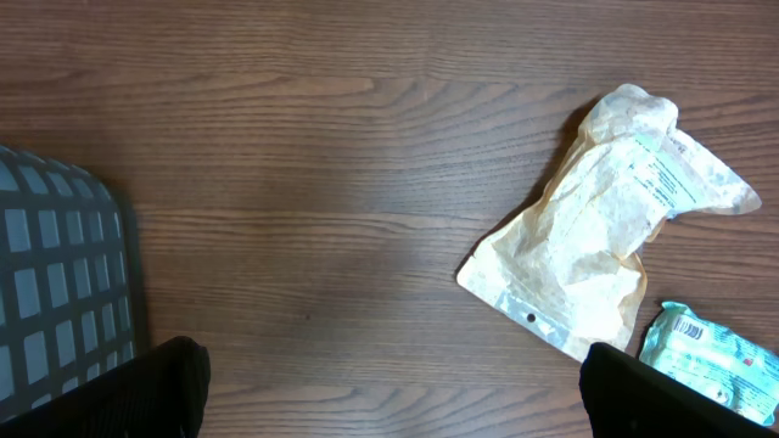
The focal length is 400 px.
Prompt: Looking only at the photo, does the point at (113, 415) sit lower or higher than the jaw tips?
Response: lower

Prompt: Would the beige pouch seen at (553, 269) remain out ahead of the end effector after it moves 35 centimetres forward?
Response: no

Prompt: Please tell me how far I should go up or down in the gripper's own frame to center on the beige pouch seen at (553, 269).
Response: down: 11.1 centimetres

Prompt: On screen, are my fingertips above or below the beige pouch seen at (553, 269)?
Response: below

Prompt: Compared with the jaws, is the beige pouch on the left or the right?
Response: right

